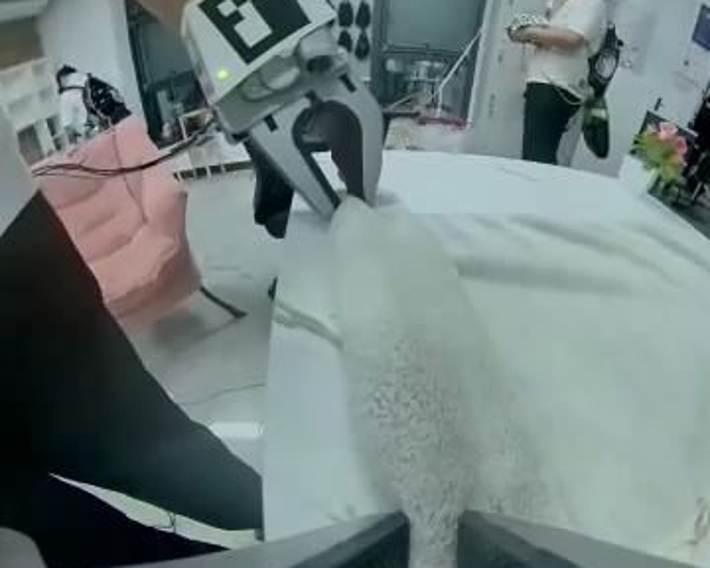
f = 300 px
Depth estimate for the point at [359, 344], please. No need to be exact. 0.15 metres
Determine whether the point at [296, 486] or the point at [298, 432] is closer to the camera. the point at [296, 486]
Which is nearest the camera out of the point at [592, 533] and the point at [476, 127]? the point at [592, 533]
